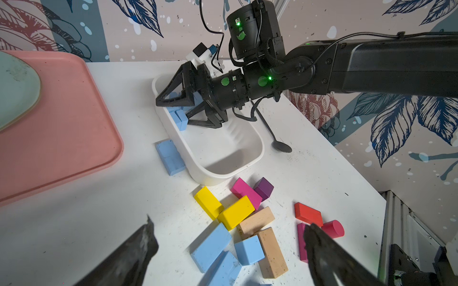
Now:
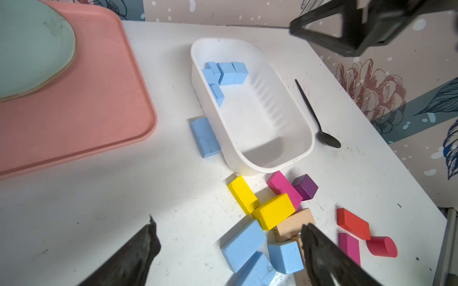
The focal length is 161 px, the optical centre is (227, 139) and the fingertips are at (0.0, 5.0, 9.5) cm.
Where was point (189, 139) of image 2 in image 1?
[156, 160]
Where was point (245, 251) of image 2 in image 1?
[212, 252]
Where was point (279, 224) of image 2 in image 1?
[242, 223]
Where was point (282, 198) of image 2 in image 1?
[242, 200]
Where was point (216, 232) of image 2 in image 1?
[185, 240]
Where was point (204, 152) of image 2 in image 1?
[170, 169]
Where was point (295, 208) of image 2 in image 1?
[255, 207]
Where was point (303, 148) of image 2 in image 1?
[256, 155]
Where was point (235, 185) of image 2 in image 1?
[200, 195]
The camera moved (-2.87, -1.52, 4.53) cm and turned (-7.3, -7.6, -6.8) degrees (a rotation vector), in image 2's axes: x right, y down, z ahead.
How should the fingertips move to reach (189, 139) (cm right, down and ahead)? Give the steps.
In image 1: (156, 160)
Lens distortion: small
Without the rotation = (156, 160) rotated by (7.3, 7.6, 6.8) degrees = (180, 132)
Parallax in x = 180 − 189 = -9 px, too small to triangulate
Depth ≈ 26.3 cm
Right of the camera = (x − centre x) × depth / focal length = (189 − 227) × 26.3 / 161 = -6.2 cm
Down from the camera = (y − centre y) × depth / focal length = (139 − 139) × 26.3 / 161 = 0.0 cm
From the fingertips = (right, down, depth) − fingertips = (-6.2, 0.0, 26.3) − (0.0, 5.0, 9.5) = (-6.2, -5.0, 16.8) cm
Is that point where the fingertips would close? no
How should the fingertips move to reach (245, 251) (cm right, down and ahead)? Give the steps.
In image 1: (212, 252)
Lens distortion: small
Without the rotation = (212, 252) rotated by (7.3, 7.6, 6.8) degrees = (223, 222)
Parallax in y = 222 − 251 = -29 px
Pixels from centre = 222 − 139 = 83 px
Depth = (focal length × move down − pixels from centre × move ahead) / parallax = (161 × (-1.52) − 83 × 4.53) / (-29) = (-244.72 − 375.99) / (-29) = -620.71 / (-29) = 21.4 cm
Right of the camera ≈ 2.3 cm
Down from the camera ≈ 14.0 cm
From the fingertips = (right, down, depth) − fingertips = (2.3, 14.0, 21.4) − (0.0, 5.0, 9.5) = (2.3, 9.0, 11.9) cm
Is that point where the fingertips would close? no
